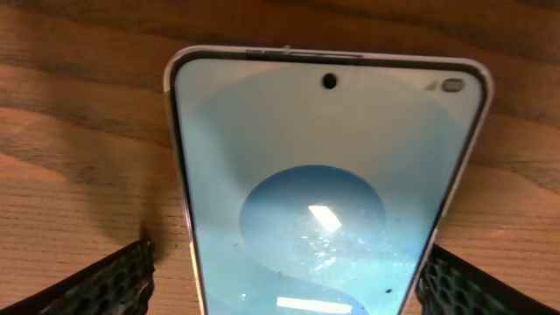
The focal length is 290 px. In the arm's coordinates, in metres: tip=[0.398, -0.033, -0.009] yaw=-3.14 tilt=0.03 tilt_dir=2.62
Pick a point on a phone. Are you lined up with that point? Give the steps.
Phone: pixel (324, 136)
Going straight down, the gripper lands at: (279, 258)
Offset right in the image: about 0.011 m
Offset up in the image: about 0.047 m
Image right, in the arm's axes = (cos(yaw), sin(yaw)) = (cos(-3.14), sin(-3.14)) = (-1.000, -0.002)
Image up, in the arm's axes = (-sin(yaw), cos(yaw)) = (0.002, -1.000)
Move = offset right * image right + offset up * image up = 0.011 * (-1.000, -0.002) + 0.047 * (0.002, -1.000) = (-0.011, -0.047) m
New position = tip + move = (0.398, -0.033) + (-0.011, -0.047) = (0.387, -0.080) m
Distance to move = sqrt((-0.011)^2 + (-0.047)^2) = 0.048 m
Lined up (within 0.02 m)? 0.048 >= 0.02, so no
